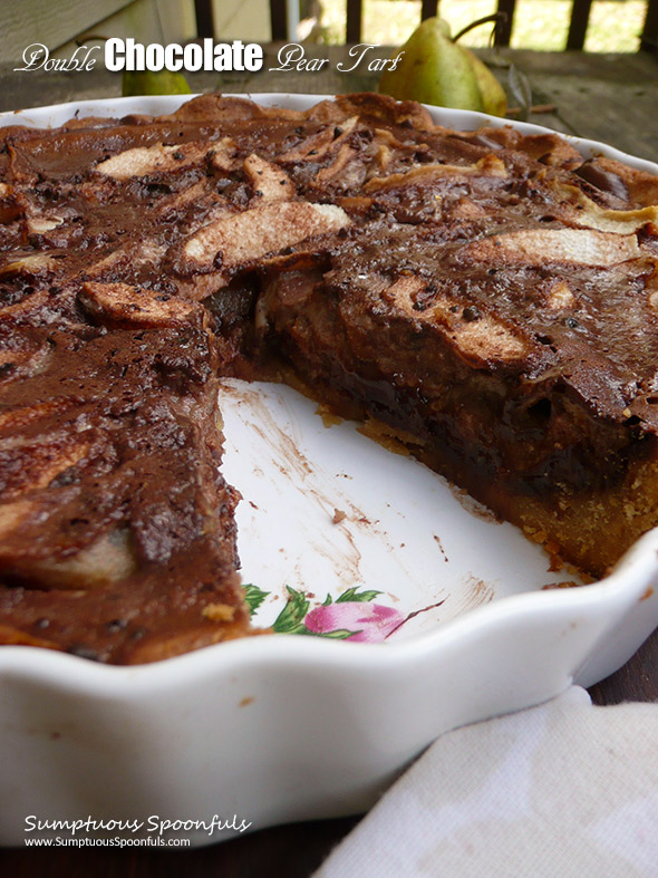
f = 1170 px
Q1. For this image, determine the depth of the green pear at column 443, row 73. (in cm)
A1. 72.0

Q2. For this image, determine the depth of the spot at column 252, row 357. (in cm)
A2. 55.3

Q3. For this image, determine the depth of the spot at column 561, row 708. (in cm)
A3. 37.7

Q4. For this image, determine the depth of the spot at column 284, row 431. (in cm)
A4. 52.3

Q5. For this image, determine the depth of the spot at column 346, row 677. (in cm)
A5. 33.8

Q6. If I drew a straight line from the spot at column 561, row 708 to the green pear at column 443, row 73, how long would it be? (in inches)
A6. 18.2

